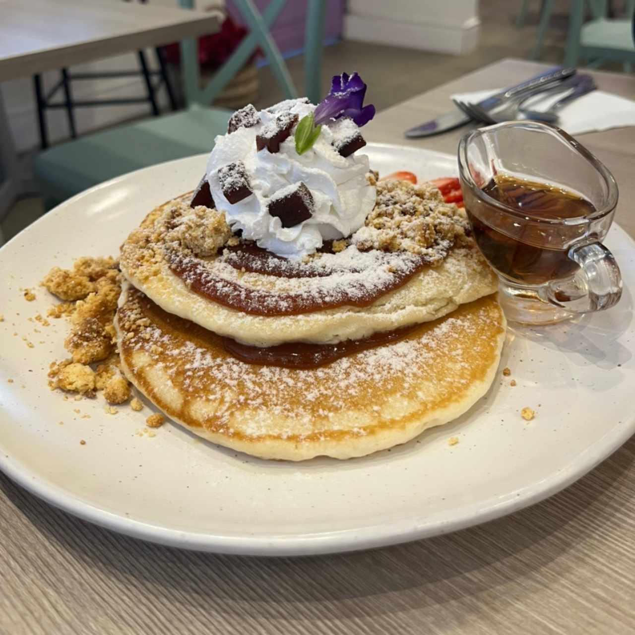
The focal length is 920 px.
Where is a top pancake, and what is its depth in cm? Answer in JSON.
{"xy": [337, 285], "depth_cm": 39.4}
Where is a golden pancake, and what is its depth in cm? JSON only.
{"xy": [319, 393], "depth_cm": 37.6}
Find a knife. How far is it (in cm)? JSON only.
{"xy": [487, 103], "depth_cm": 60.7}
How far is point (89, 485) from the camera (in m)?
0.34
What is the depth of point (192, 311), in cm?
39.5
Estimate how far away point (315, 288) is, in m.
0.39
